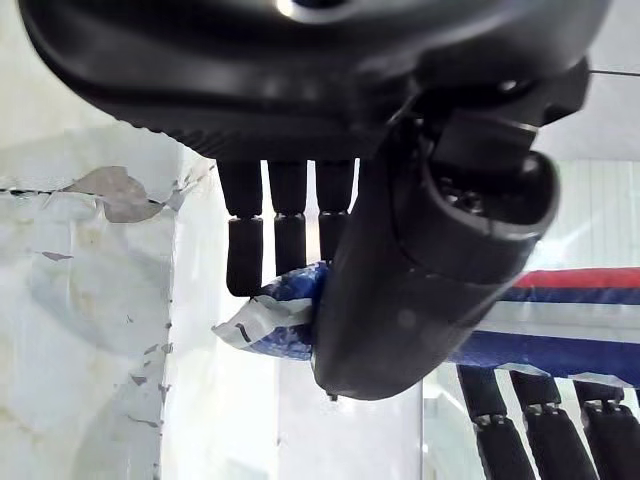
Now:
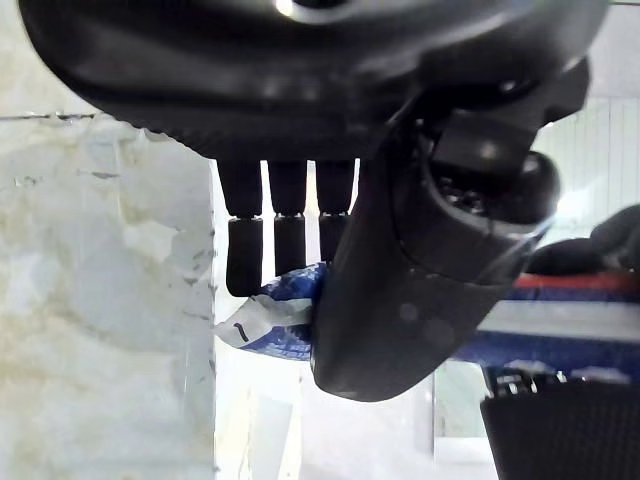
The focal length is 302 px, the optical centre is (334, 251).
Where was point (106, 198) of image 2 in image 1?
[53, 283]
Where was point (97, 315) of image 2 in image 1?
[31, 416]
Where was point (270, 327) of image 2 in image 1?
moved
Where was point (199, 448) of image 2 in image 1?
out of view
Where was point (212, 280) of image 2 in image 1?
[165, 378]
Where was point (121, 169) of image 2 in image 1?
[73, 252]
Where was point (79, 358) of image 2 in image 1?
[10, 464]
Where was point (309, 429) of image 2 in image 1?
out of view
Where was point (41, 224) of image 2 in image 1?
out of view
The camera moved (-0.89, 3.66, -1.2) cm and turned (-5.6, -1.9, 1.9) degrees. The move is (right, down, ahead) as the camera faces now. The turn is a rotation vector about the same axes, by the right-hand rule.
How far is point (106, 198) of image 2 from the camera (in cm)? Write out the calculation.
In image 1: (53, 283)
Lens distortion: small
With the camera's turn undone = (53, 283) rotated by (5.6, 1.9, -1.9) degrees = (74, 262)
Shift in y = 262 - 198 = 64 px
Pixels from centre = 262 - 251 = 11 px
Depth = (focal length * move down - pixels from centre * move ahead) / shift = (302 * 3.66 - 11 * (-1.2)) / 64 = (1105.32 - (-13.2)) / 64 = 1118.52 / 64 = 17.5 cm
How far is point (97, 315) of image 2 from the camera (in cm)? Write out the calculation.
In image 1: (31, 416)
Lens distortion: small
With the camera's turn undone = (31, 416) rotated by (5.6, 1.9, -1.9) degrees = (68, 384)
Shift in y = 384 - 315 = 69 px
Pixels from centre = 384 - 251 = 133 px
Depth = (focal length * move down - pixels from centre * move ahead) / shift = (302 * 3.66 - 133 * (-1.2)) / 69 = (1105.32 - (-159.6)) / 69 = 1264.92 / 69 = 18.3 cm
